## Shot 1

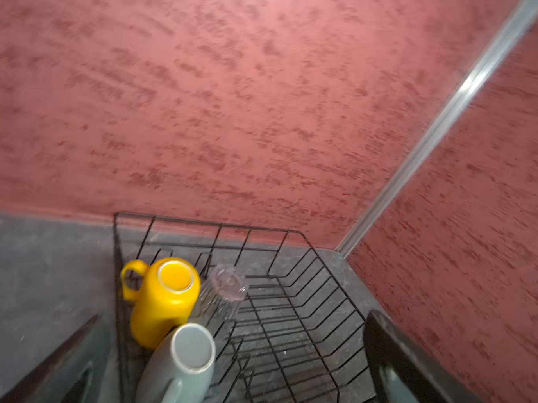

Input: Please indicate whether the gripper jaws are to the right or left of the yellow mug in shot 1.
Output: Right.
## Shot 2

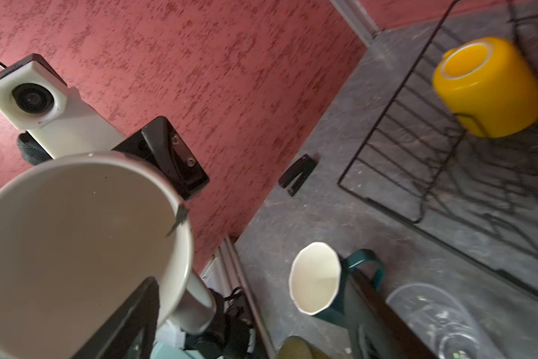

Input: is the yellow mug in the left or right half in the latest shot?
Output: Right.
